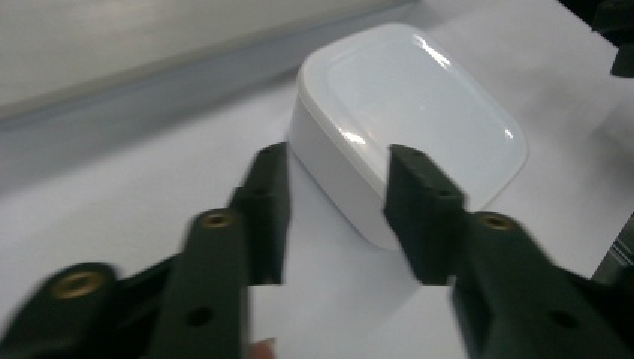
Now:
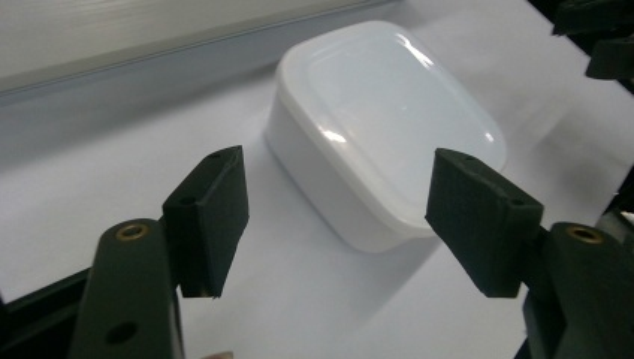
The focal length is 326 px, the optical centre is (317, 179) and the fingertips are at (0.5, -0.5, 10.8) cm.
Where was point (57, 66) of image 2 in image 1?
[97, 79]
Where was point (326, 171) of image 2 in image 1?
[347, 170]
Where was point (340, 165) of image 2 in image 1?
[360, 164]
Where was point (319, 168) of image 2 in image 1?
[340, 168]
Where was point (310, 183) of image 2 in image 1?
[331, 183]
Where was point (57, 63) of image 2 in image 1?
[97, 76]
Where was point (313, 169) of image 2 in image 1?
[334, 169]
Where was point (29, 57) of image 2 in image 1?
[73, 72]
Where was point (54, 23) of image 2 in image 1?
[94, 39]
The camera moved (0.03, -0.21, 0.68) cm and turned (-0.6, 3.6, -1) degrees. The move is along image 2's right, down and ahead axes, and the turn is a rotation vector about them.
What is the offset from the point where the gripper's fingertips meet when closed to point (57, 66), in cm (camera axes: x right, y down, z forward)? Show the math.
Same point in image 1: (97, 79)
Lens distortion: small
Without the rotation = (97, 79) rotated by (0.6, -3.6, 1) degrees = (67, 66)
Disparity in x = 67 − 57 = 10 px
Pixels from centre = 67 − 317 = -250 px
Depth = (focal length × move right − pixels from centre × move ahead) ÷ disparity = (326 × 0.03 − (-250) × 0.68) ÷ 10 = (9.78 − (-170)) ÷ 10 = 179.78 ÷ 10 = 18.0 cm
Right of the camera ≈ -14.5 cm
Down from the camera ≈ -6.3 cm
Offset = (right, down, depth) − fingertips = (-14.5, -6.3, 18.0) − (0.5, -0.5, 10.8) = (-15.0, -5.8, 7.2) cm
Is that point where the fingertips would close? no
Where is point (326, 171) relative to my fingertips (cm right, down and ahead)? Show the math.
Same point in image 1: (347, 170)
Lens distortion: small
Without the rotation = (347, 170) rotated by (0.6, -3.6, 1) degrees = (327, 167)
Disparity in y = 167 − 171 = -4 px, too small to triangulate
Depth by eye ≈ 17.5 cm
Right of the camera = (x − centre x) × depth ÷ focal length = (326 − 317) × 17.5 ÷ 326 = 0.5 cm
Down from the camera = (y − centre y) × depth ÷ focal length = (171 − 179) × 17.5 ÷ 326 = -0.4 cm
Offset = (right, down, depth) − fingertips = (0.5, -0.4, 17.5) − (0.5, -0.5, 10.8) = (0.0, 0.1, 6.7) cm
Is that point where the fingertips would close? no
